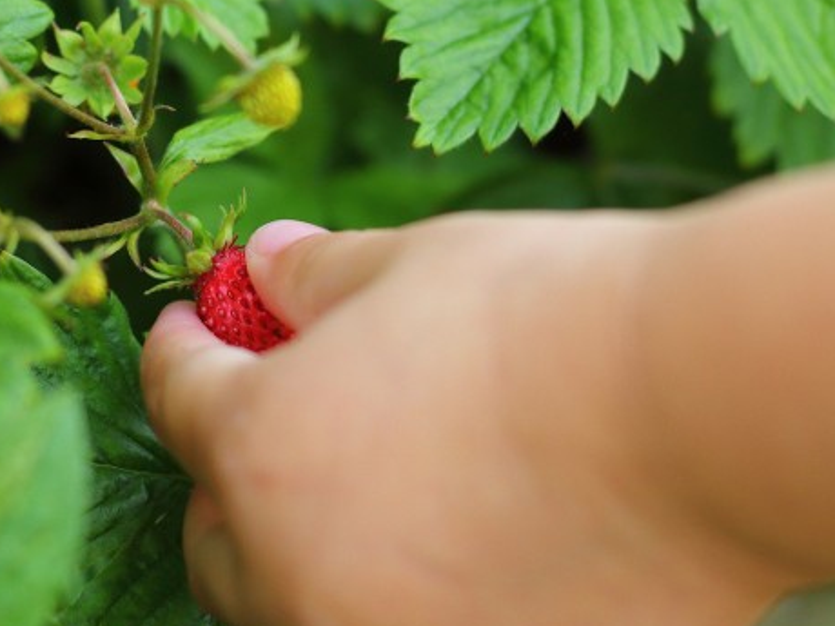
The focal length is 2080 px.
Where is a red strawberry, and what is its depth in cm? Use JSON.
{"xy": [236, 303], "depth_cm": 23.8}
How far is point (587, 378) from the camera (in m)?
0.19
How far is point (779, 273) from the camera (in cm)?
18.4
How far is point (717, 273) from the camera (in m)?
0.19
